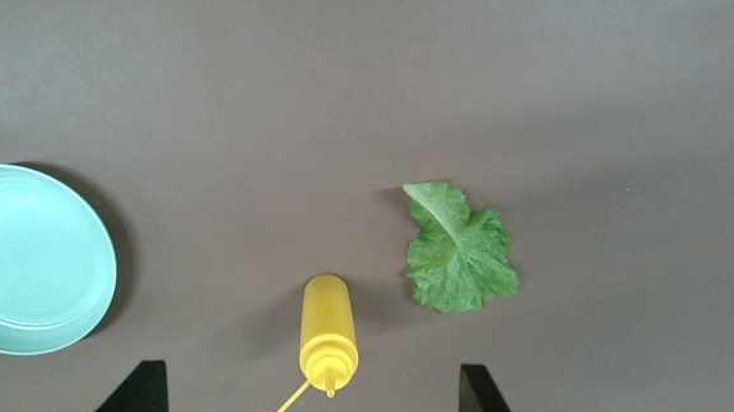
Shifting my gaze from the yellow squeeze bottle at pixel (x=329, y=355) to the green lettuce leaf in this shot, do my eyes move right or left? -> right
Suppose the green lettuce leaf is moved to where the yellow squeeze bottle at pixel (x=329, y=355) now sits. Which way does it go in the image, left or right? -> left
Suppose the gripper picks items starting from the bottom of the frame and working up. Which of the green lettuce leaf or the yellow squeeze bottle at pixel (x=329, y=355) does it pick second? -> the green lettuce leaf
